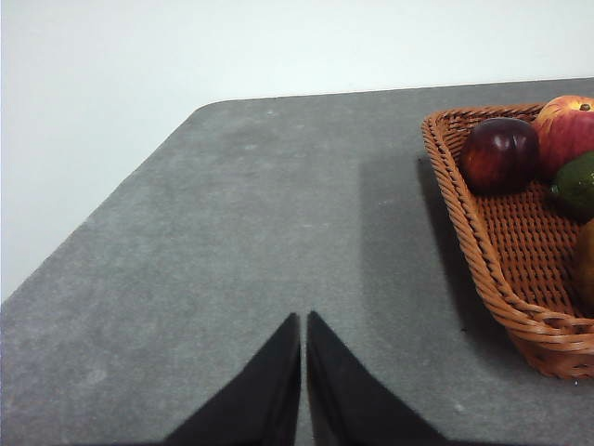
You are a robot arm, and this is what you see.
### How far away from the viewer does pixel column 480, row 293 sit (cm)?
approx. 21.1 centimetres

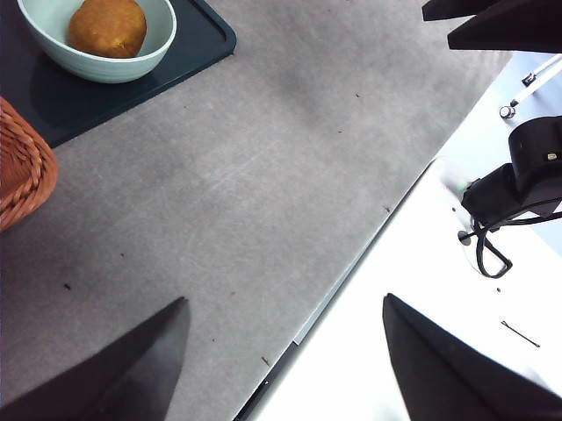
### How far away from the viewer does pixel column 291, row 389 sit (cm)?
approx. 32.0 centimetres

